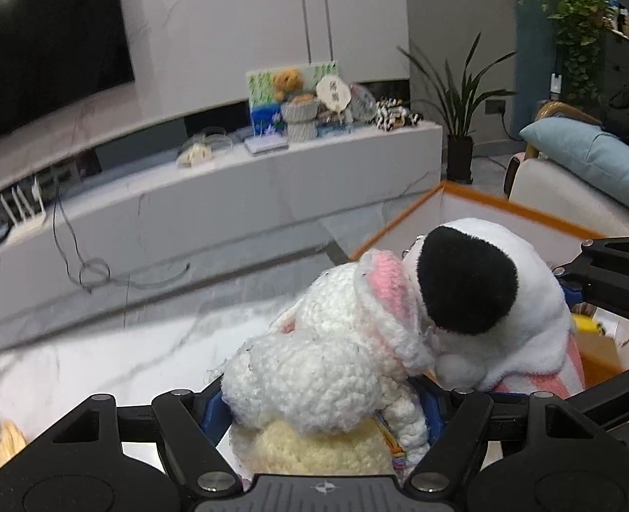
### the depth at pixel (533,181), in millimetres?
792 mm.

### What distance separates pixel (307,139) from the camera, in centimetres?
I'd estimate 135.6 cm.

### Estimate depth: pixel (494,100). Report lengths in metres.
1.752 m, roughly.

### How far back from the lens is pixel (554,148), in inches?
27.8 in or so.

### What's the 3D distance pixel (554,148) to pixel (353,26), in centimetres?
approx 101.4 cm

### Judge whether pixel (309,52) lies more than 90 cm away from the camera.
yes

